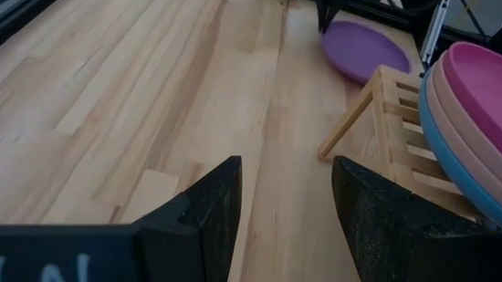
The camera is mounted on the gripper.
For alignment with the blue plate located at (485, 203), is a left correction of the hand required? Return a boolean.
False
From the tips of the fingers, how far forward along the approach axis is the blue plate (millimetres)?
Around 65 millimetres forward.
Homework: given the wrist camera view, must the robot's hand move up or down to point directly at the blue plate?
The answer is down.
